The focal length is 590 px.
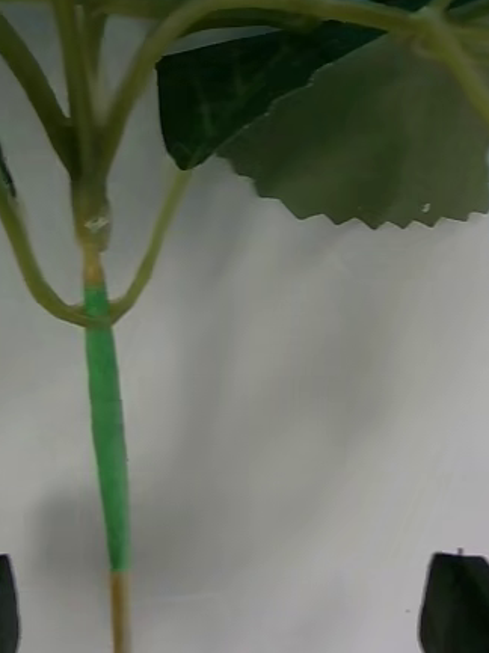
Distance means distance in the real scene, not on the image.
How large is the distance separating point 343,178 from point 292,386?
1.75 inches

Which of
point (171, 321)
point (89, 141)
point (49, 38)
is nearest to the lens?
point (89, 141)

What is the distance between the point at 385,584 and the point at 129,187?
11.2 cm

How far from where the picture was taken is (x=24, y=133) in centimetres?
10.0

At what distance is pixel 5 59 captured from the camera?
3.71 inches

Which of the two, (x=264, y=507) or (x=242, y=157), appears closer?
(x=242, y=157)

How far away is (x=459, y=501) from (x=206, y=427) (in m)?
0.067

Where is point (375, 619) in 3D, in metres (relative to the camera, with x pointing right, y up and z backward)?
(0.032, -0.071, -0.151)

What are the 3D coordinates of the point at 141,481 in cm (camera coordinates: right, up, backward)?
(-2.2, -3.2, -12.5)

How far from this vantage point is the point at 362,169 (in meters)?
0.114

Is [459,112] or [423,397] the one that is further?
[423,397]

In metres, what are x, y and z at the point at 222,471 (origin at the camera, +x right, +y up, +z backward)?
(-0.005, -0.031, -0.129)

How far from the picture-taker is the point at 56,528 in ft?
0.406

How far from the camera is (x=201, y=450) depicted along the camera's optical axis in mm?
126

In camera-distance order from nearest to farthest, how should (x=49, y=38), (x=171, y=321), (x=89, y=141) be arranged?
(x=89, y=141), (x=49, y=38), (x=171, y=321)

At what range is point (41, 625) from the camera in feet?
0.425

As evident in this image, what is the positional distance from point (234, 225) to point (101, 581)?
0.267ft

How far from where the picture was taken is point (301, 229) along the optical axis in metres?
0.117

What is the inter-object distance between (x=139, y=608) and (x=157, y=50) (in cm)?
11.6

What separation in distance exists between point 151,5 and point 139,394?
0.072m

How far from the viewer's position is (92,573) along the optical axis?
5.08 inches

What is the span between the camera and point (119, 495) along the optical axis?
9.2cm
